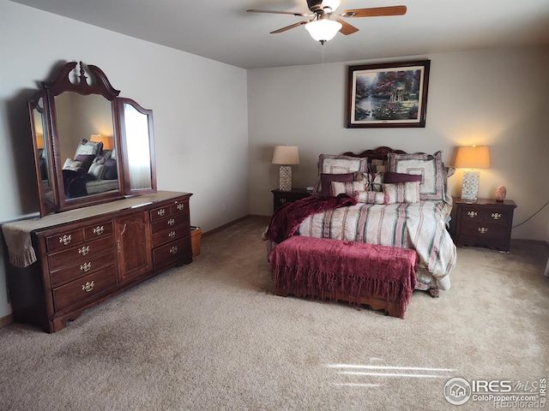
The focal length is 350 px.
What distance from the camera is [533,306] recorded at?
2953 millimetres

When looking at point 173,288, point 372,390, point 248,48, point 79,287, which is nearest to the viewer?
point 372,390

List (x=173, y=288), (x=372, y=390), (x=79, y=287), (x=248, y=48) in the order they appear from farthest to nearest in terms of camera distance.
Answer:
(x=248, y=48), (x=173, y=288), (x=79, y=287), (x=372, y=390)

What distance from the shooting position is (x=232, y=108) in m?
5.54

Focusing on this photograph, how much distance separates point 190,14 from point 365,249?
8.28ft

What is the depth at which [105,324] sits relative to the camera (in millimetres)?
2732

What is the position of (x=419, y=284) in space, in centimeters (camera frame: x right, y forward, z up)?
(131, 318, -72)

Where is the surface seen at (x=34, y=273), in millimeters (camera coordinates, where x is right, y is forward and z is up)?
(-1729, 2537, -492)

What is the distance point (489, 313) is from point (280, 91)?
13.8ft

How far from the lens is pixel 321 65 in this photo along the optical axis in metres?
5.29

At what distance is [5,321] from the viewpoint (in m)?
2.73

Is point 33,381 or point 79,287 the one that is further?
point 79,287

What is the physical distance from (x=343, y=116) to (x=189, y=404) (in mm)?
4437

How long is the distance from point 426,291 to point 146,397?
2493mm

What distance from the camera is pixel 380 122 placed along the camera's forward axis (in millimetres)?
5074

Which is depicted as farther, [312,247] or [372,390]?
[312,247]

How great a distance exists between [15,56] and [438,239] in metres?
3.72

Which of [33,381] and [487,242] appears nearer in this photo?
[33,381]

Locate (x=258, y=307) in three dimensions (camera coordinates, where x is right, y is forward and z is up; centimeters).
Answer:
(-14, 300, -87)

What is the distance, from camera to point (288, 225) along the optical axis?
11.5 feet

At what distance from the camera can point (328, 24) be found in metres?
2.50

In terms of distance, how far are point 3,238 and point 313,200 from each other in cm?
280

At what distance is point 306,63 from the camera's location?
5289 mm
